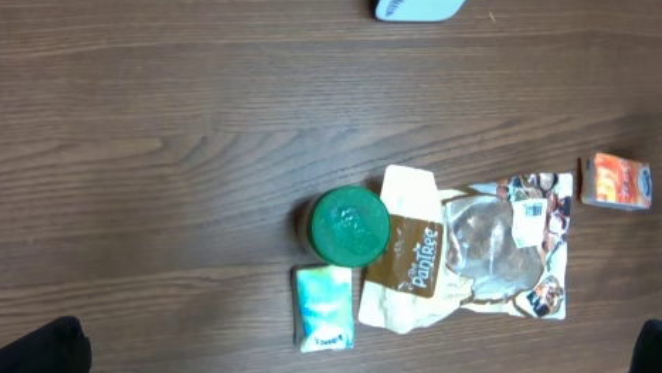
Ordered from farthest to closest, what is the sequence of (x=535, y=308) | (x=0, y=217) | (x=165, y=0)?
(x=535, y=308)
(x=165, y=0)
(x=0, y=217)

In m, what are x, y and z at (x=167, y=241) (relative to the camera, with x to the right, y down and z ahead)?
(-0.149, 0.050, 0.423)

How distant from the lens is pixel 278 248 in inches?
17.37

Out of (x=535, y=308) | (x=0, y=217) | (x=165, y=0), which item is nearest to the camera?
(x=0, y=217)

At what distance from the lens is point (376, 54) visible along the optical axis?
1.572ft

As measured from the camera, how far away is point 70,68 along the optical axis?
42.0cm

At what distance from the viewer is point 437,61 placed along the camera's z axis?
492 millimetres

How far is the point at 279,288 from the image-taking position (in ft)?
1.437

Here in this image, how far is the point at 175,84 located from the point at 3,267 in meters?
0.216

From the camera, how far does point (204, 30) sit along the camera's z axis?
44.7 cm

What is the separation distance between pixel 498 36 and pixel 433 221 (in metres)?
0.237

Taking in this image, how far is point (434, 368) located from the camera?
461 millimetres

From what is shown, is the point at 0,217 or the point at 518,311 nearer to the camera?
the point at 0,217

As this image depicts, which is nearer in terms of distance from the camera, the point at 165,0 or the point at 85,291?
the point at 85,291

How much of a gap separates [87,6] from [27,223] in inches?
8.03

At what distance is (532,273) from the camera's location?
0.477 metres

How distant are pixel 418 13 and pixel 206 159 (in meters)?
0.261

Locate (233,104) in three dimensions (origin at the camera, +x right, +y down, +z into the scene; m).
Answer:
(-0.094, -0.079, 0.446)

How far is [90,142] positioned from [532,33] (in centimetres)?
47.8

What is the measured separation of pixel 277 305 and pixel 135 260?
0.442 ft

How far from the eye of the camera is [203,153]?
0.436 meters

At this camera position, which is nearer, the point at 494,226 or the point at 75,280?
the point at 75,280

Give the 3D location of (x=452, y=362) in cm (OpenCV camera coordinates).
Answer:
(12.4, 17.9, 46.5)
